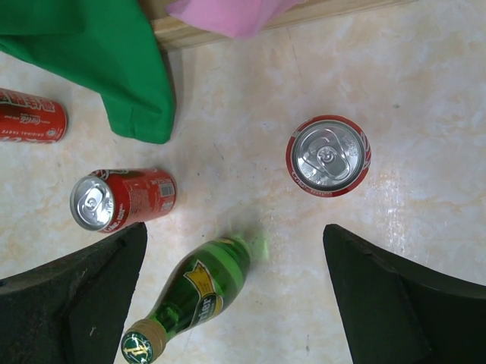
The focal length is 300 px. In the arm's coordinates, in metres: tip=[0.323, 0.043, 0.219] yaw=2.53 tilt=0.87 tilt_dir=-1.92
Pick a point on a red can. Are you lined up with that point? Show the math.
Red can: pixel (33, 119)
Where the gripper would land if it went straight down: (289, 195)
Offset right in the image ~ -0.317 m
Offset up in the image ~ 0.093 m
Image right, in the arm's axes = (cos(yaw), sin(yaw)) = (cos(2.53), sin(2.53)) = (-0.819, 0.574)
Image up, in the arm's axes = (-sin(yaw), cos(yaw)) = (-0.574, -0.819)
Move = offset right * image right + offset up * image up = -0.317 * (-0.819, 0.574) + 0.093 * (-0.574, -0.819) = (0.206, -0.258) m
New position = tip + move = (0.323, 0.043) + (0.206, -0.258) = (0.529, -0.215) m
Distance to move = sqrt(0.206**2 + (-0.258)**2) = 0.330 m
Lined up (within 0.02 m)? 0.330 >= 0.02, so no
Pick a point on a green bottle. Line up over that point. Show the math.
Green bottle: pixel (206, 280)
Where the gripper would land if it went straight down: (289, 195)
Offset right in the image ~ -0.057 m
Offset up in the image ~ -0.070 m
Image right, in the arm's axes = (cos(yaw), sin(yaw)) = (cos(2.53), sin(2.53)) = (-0.819, 0.574)
Image up, in the arm's axes = (-sin(yaw), cos(yaw)) = (-0.574, -0.819)
Move = offset right * image right + offset up * image up = -0.057 * (-0.819, 0.574) + (-0.070) * (-0.574, -0.819) = (0.087, 0.025) m
New position = tip + move = (0.323, 0.043) + (0.087, 0.025) = (0.410, 0.068) m
Distance to move = sqrt(0.087**2 + 0.025**2) = 0.091 m
Lined up before the move (within 0.02 m)? 0.091 >= 0.02, so no
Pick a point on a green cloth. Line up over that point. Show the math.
Green cloth: pixel (99, 45)
Where the gripper would land if it went straight down: (289, 195)
Offset right in the image ~ -0.195 m
Offset up in the image ~ 0.164 m
Image right, in the arm's axes = (cos(yaw), sin(yaw)) = (cos(2.53), sin(2.53)) = (-0.819, 0.574)
Image up, in the arm's axes = (-sin(yaw), cos(yaw)) = (-0.574, -0.819)
Move = offset right * image right + offset up * image up = -0.195 * (-0.819, 0.574) + 0.164 * (-0.574, -0.819) = (0.066, -0.246) m
New position = tip + move = (0.323, 0.043) + (0.066, -0.246) = (0.389, -0.203) m
Distance to move = sqrt(0.066**2 + (-0.246)**2) = 0.255 m
Lined up before the move (within 0.02 m)? 0.255 >= 0.02, so no
